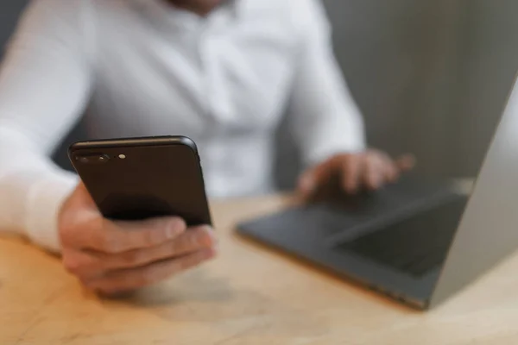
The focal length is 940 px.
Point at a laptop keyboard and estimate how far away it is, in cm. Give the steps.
Pixel: (413, 240)
Opposite edges: (338, 248), (457, 224)
Size in the image = sqrt((457 - 338)**2 + (248 - 224)**2) = 121 px
Real size ~ 9.3 cm
Distance from the camera = focal length * real size / size in the image = 940 * 9.3 / 121 = 72.2 cm
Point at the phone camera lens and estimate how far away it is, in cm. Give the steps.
Pixel: (92, 159)
Opposite edges: (76, 159), (109, 158)
Size in the image = sqrt((109 - 76)**2 + (159 - 158)**2) = 33 px
Real size ~ 2.0 cm
Distance from the camera = focal length * real size / size in the image = 940 * 2.0 / 33 = 57.0 cm
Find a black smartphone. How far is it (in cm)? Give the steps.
Pixel: (144, 178)
Opposite edges: (70, 159), (205, 193)
Size in the image = sqrt((205 - 70)**2 + (193 - 159)**2) = 139 px
Real size ~ 8.8 cm
Distance from the camera = focal length * real size / size in the image = 940 * 8.8 / 139 = 59.5 cm
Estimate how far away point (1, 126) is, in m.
0.77
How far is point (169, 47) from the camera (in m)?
0.94
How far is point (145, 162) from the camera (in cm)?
58.4
